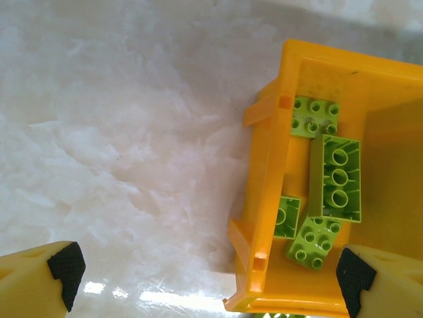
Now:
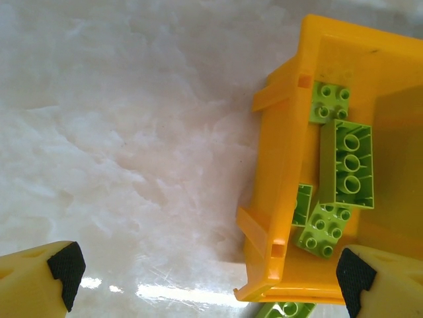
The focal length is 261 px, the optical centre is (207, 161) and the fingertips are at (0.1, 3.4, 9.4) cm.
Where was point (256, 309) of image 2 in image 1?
out of view
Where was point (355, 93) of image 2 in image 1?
[344, 108]
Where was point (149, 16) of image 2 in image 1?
[144, 36]
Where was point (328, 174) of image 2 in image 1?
[316, 188]
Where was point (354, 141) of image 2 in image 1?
[342, 155]
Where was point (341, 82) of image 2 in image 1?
[331, 98]
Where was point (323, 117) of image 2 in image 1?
[312, 132]
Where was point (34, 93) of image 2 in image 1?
[35, 109]
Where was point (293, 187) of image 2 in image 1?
[274, 201]
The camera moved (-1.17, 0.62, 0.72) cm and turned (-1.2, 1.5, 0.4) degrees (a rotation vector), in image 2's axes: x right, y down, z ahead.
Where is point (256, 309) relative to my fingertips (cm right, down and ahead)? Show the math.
Match in image 1: out of view, so can't triangulate
Depth: about 21.8 cm
Right of the camera: about 4.2 cm
Down from the camera: about 12.5 cm
From the fingertips = (right, down, depth) - fingertips = (4.2, 12.5, 21.8) - (0.1, 3.4, 9.4) = (4.1, 9.1, 12.4) cm
Between the fingers? no
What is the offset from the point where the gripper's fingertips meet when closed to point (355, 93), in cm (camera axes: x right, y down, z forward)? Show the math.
Match in image 1: (344, 108)
Lens distortion: small
Without the rotation = (344, 108) rotated by (1.2, -1.5, -0.4) degrees = (336, 102)
Disparity in x = 336 - 355 = -19 px
Pixels from centre = 336 - 207 = 129 px
Depth = (focal length * move right - pixels from centre * move ahead) / disparity = (261 * (-1.17) - 129 * 0.72) / (-19) = (-305.37 - 92.88) / (-19) = -398.25 / (-19) = 21.0 cm
Right of the camera: about 12.1 cm
Down from the camera: about -5.5 cm
From the fingertips = (right, down, depth) - fingertips = (12.1, -5.5, 21.0) - (0.1, 3.4, 9.4) = (12.0, -8.9, 11.6) cm
Between the fingers? no
